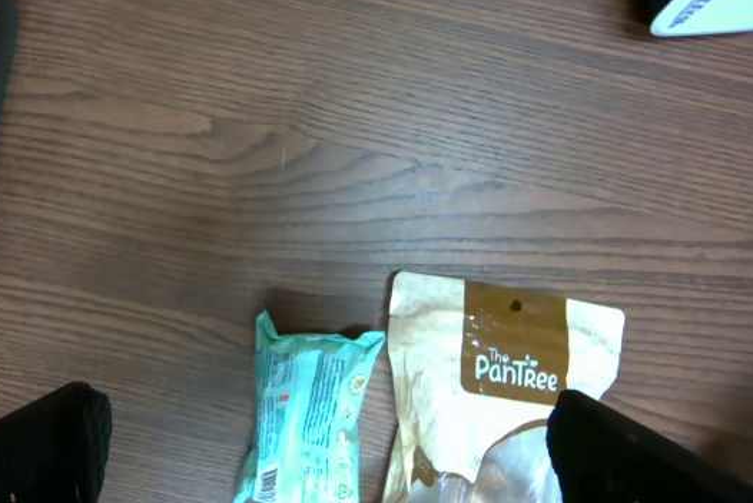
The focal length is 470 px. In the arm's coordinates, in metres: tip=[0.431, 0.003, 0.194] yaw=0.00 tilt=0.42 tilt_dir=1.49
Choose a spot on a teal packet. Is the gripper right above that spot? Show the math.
Teal packet: pixel (302, 409)
Spot straight below the gripper: (312, 287)
Gap right in the picture ≈ -0.006 m
Gap up in the picture ≈ -0.069 m
Picture right, in the arm's axes = (cos(yaw), sin(yaw)) = (cos(0.00), sin(0.00)) = (1.000, 0.000)
Picture up, in the arm's axes = (-sin(yaw), cos(yaw)) = (0.000, 1.000)
Move = gap right * picture right + gap up * picture up = -0.006 * (1.000, 0.000) + (-0.069) * (0.000, 1.000) = (-0.006, -0.069) m
Goal = tip + move = (0.431, 0.003) + (-0.006, -0.069) = (0.425, -0.066) m
Length of the move = sqrt((-0.006)^2 + (-0.069)^2) = 0.069 m
Lined up (within 0.02 m)? 0.069 >= 0.02, so no
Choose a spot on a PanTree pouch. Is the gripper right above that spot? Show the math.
PanTree pouch: pixel (510, 374)
Spot straight below the gripper: (312, 287)
Gap right in the picture ≈ 0.116 m
Gap up in the picture ≈ -0.047 m
Picture right, in the arm's axes = (cos(yaw), sin(yaw)) = (cos(0.00), sin(0.00)) = (1.000, 0.000)
Picture up, in the arm's axes = (-sin(yaw), cos(yaw)) = (0.000, 1.000)
Move = gap right * picture right + gap up * picture up = 0.116 * (1.000, 0.000) + (-0.047) * (0.000, 1.000) = (0.116, -0.047) m
Goal = tip + move = (0.431, 0.003) + (0.116, -0.047) = (0.547, -0.044) m
Length of the move = sqrt(0.116^2 + (-0.047)^2) = 0.125 m
Lined up (within 0.02 m)? 0.125 >= 0.02, so no
